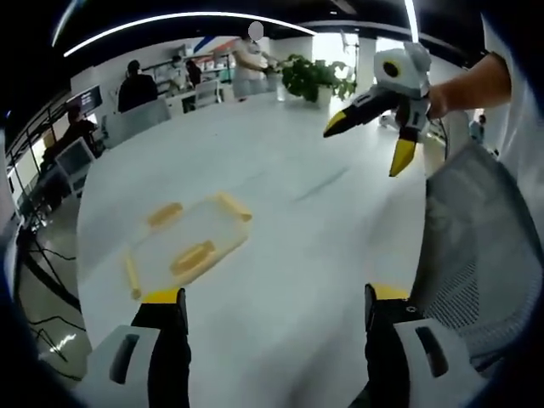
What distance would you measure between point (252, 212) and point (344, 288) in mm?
167

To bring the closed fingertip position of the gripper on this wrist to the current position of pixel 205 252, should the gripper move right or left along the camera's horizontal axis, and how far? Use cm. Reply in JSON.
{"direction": "left", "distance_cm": 7.8}

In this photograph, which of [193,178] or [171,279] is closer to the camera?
[171,279]

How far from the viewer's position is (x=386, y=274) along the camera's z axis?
0.18 m

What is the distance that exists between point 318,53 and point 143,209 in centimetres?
578.3

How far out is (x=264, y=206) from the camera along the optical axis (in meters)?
0.28

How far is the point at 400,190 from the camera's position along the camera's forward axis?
0.31 metres

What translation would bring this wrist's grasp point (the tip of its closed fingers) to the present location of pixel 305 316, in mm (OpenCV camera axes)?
(32, 63, 33)

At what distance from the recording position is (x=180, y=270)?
17.0 centimetres

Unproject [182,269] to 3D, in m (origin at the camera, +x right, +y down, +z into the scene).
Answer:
(-0.104, 0.070, 0.171)

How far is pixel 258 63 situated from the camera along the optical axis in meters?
1.33

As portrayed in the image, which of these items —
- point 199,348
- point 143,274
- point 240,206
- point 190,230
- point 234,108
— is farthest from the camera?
point 234,108

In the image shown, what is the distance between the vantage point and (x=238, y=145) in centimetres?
45.6

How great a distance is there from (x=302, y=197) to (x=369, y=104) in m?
0.18

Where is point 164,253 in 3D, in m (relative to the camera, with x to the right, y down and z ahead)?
(-0.157, 0.068, 0.211)

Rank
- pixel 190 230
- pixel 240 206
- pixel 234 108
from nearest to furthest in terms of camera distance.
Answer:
1. pixel 190 230
2. pixel 240 206
3. pixel 234 108

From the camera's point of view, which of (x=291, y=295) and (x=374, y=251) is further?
(x=374, y=251)

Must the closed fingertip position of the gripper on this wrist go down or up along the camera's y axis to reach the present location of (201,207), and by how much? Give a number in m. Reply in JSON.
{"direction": "up", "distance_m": 0.046}

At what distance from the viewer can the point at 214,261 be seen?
202mm

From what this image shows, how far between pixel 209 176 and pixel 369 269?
327mm

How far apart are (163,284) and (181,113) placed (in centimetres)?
302.6

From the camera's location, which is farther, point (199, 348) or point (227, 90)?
point (227, 90)

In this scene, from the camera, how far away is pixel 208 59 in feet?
10.53

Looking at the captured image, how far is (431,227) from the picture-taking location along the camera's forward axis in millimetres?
232

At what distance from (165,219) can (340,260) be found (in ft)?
0.82

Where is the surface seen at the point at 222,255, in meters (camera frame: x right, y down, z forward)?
(-0.067, 0.063, 0.212)

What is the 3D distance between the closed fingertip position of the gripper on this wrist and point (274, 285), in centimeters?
7.2
